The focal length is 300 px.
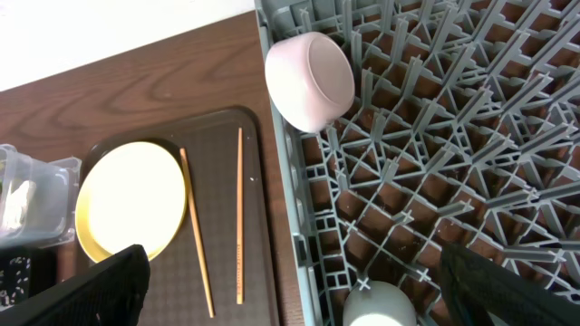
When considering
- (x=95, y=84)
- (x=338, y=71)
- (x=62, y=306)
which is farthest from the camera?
(x=95, y=84)

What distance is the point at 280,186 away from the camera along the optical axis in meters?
0.41

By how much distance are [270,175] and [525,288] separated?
0.36m

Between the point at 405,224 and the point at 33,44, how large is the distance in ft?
2.11

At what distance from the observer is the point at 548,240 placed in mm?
308

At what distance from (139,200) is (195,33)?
0.30 meters

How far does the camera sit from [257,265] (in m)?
0.38

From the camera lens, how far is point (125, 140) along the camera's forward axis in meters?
0.48

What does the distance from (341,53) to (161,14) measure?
32.0 centimetres

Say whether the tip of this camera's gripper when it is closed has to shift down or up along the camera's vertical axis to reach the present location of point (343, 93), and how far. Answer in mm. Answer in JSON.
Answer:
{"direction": "up", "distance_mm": 111}

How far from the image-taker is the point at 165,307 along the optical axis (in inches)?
15.55

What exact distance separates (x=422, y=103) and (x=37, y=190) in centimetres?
55.1

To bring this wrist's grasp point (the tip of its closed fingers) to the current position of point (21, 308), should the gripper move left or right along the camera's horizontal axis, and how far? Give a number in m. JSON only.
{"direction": "left", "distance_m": 0.053}

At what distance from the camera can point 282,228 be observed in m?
0.39

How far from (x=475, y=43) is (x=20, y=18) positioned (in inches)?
25.65

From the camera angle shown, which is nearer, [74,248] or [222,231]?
[222,231]

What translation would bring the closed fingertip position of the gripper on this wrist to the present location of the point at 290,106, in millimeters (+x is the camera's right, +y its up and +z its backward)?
(4, 93, -218)

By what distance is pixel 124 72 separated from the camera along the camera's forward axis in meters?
0.53

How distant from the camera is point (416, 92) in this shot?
1.260 feet

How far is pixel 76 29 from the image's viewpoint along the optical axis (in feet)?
1.56

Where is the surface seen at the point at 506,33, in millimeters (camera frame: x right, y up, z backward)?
(278, 162, -370)

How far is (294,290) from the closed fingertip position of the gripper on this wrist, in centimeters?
29.7

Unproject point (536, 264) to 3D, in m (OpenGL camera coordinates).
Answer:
(0.263, -0.109, -0.307)

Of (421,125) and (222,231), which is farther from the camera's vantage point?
(222,231)

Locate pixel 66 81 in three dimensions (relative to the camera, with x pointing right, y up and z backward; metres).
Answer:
(-0.422, 0.152, -0.557)

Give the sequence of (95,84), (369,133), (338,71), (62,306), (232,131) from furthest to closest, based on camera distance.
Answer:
1. (95,84)
2. (232,131)
3. (369,133)
4. (338,71)
5. (62,306)
